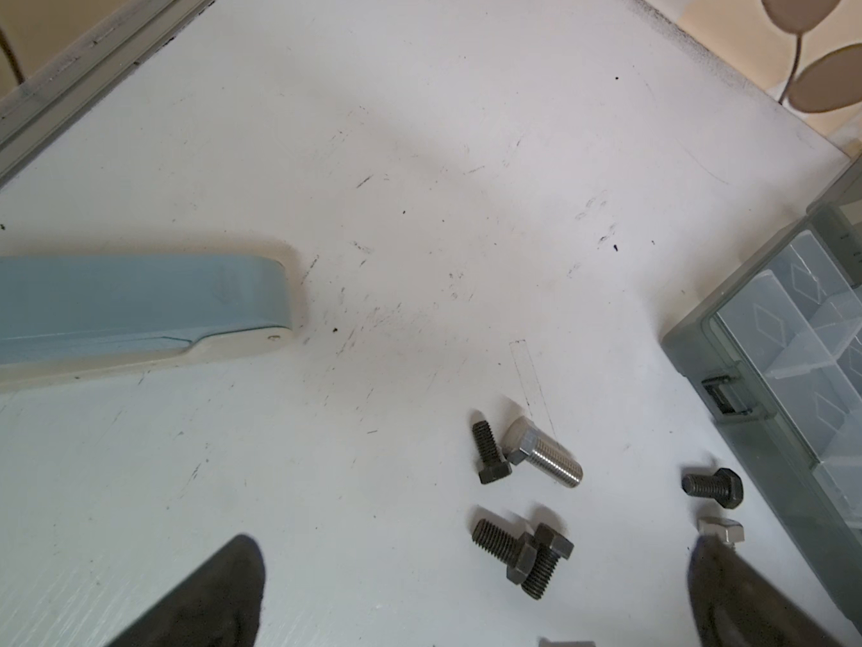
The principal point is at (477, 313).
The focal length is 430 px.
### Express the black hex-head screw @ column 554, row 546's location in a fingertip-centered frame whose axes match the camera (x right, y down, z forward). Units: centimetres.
(4.3, 6.8, 14.4)

